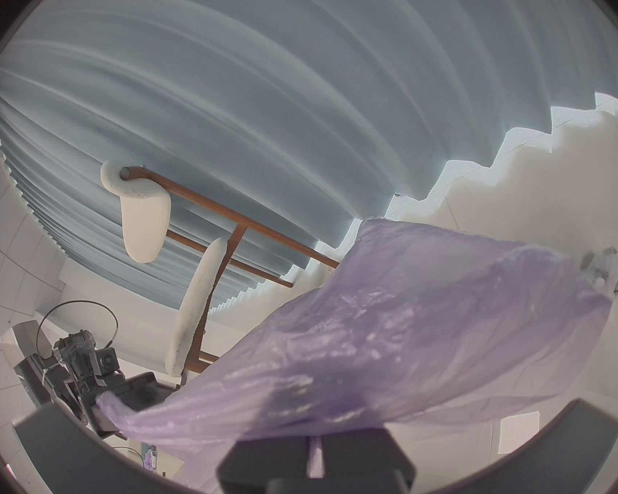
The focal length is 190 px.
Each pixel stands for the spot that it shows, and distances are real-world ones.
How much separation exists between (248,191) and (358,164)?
1.102 feet

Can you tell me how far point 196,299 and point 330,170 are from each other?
0.439 m

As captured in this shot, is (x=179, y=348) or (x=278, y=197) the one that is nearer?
(x=179, y=348)

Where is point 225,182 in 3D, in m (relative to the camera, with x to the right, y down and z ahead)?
(-0.248, -0.192, 0.526)

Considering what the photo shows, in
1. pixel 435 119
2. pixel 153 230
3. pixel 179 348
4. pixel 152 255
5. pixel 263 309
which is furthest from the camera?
pixel 263 309

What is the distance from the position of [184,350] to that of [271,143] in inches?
18.52

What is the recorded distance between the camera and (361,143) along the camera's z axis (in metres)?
0.430

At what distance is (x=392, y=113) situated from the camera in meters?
0.359

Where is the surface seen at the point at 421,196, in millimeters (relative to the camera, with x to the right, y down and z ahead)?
(321, -148, 482)

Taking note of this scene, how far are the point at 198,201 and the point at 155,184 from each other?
120mm

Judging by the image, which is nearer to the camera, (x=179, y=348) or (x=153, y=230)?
(x=179, y=348)

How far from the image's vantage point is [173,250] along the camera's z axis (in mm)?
960

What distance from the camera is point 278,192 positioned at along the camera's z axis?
599 millimetres

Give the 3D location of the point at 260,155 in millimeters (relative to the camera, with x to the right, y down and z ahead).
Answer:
(-151, -281, 545)

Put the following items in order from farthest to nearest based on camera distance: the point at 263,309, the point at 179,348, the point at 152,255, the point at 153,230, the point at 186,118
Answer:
1. the point at 263,309
2. the point at 152,255
3. the point at 153,230
4. the point at 186,118
5. the point at 179,348

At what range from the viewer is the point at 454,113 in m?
0.302

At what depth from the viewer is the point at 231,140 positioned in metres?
0.500

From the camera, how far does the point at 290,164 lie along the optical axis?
0.450 metres

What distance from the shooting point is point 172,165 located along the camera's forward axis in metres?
0.514

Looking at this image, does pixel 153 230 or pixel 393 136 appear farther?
pixel 153 230

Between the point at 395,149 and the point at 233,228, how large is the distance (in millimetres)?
599

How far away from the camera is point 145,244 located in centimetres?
53.3

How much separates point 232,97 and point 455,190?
0.625m
